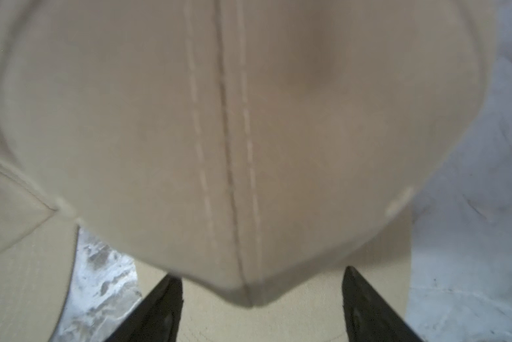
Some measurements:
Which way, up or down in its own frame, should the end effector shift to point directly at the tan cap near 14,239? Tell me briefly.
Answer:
It's down in the gripper's frame.
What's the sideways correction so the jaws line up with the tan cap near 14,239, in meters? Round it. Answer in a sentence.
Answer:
The lateral offset of the tan cap near 14,239 from the gripper fingertips is 0.17 m left.
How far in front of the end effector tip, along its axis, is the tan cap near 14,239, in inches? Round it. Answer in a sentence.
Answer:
Along where the gripper points, the separation between its tips and the tan cap near 14,239 is 2 in.
